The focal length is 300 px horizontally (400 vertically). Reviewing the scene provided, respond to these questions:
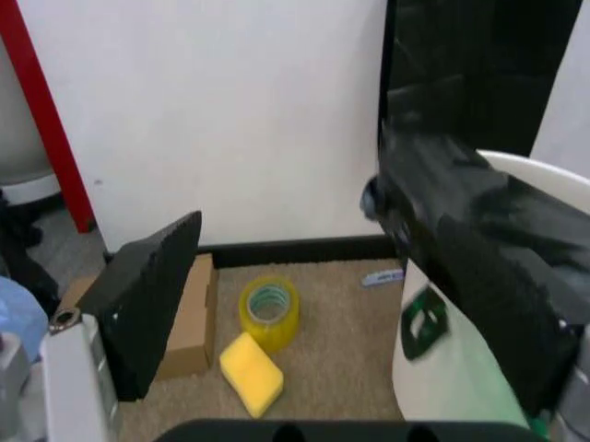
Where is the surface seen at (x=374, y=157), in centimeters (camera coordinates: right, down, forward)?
(17.0, -10.7, 62.8)

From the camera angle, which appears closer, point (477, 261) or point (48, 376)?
point (48, 376)

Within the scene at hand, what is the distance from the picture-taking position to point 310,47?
0.53 metres

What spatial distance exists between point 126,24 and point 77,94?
150 millimetres

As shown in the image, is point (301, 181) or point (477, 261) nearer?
point (477, 261)

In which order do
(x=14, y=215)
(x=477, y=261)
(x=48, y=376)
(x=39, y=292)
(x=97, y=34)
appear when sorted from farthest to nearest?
(x=14, y=215)
(x=39, y=292)
(x=97, y=34)
(x=477, y=261)
(x=48, y=376)

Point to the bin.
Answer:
(443, 386)

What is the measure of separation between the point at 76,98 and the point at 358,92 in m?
0.54

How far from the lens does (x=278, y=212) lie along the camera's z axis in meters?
0.68

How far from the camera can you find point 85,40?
1.668 ft

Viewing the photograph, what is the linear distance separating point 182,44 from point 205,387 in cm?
45.9

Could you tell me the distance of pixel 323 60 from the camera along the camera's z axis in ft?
1.77

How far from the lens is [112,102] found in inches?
21.97

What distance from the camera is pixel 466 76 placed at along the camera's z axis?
1.746ft

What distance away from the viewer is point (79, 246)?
82.7 cm

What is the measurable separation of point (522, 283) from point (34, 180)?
114.4 centimetres

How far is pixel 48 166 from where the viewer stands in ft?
2.86

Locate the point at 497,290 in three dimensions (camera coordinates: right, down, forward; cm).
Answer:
(6.0, 1.5, 8.8)

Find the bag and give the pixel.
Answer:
(461, 258)
